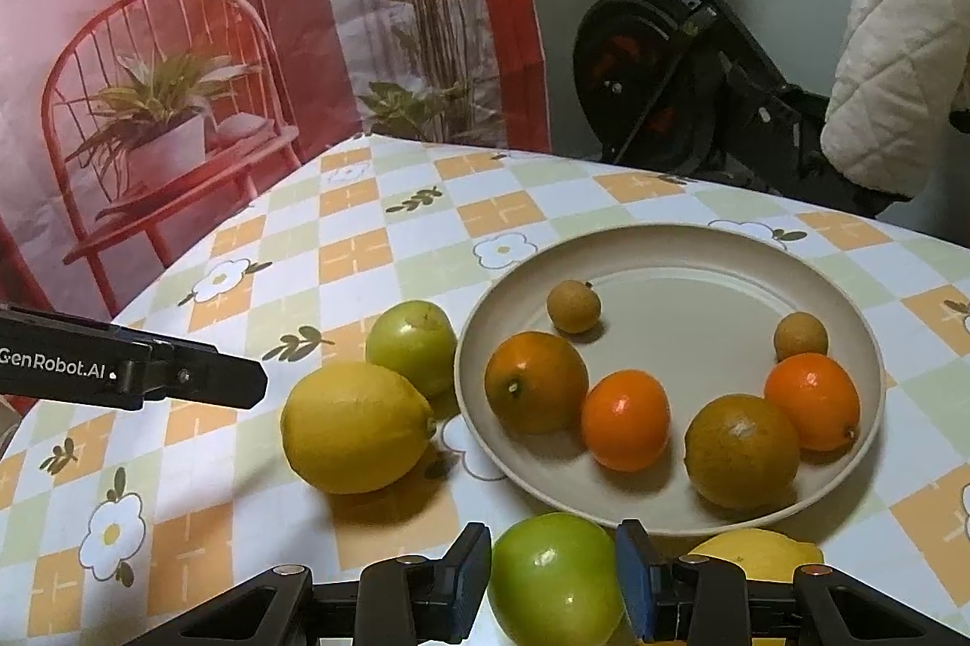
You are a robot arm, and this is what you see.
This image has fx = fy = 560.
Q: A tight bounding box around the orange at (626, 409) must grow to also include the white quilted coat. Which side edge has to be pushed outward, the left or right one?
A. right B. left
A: A. right
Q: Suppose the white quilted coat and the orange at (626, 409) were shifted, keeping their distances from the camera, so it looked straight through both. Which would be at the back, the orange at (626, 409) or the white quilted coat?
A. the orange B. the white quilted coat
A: B. the white quilted coat
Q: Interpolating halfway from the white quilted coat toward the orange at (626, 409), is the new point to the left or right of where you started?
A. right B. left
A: B. left
